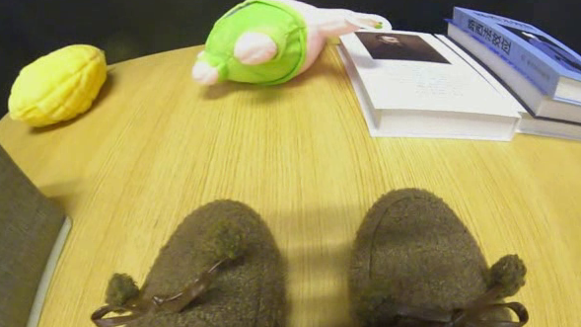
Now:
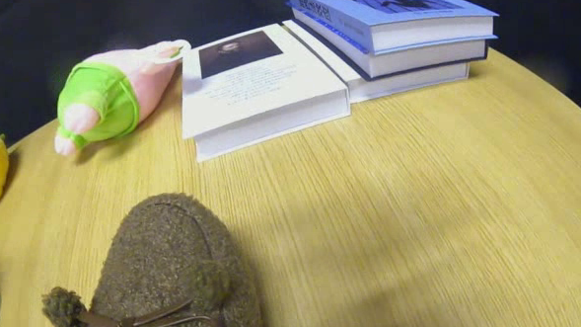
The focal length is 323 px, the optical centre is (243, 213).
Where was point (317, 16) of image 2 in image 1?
[489, 43]
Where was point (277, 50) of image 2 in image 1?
[444, 59]
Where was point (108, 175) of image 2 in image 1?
[251, 118]
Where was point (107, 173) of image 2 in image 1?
[250, 116]
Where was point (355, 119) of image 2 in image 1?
[514, 146]
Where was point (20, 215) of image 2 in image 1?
[113, 138]
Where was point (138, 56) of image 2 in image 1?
[324, 14]
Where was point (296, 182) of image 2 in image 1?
[474, 185]
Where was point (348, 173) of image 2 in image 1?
[515, 191]
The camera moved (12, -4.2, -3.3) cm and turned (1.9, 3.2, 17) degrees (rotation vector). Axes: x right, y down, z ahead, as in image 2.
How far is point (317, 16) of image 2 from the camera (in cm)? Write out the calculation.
Same point in image 1: (489, 43)
Lens distortion: too large to triangulate
Depth ≈ 31.0 cm
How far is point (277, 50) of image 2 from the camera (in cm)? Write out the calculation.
Same point in image 1: (444, 59)
Lens distortion: too large to triangulate
Depth ≈ 35.2 cm
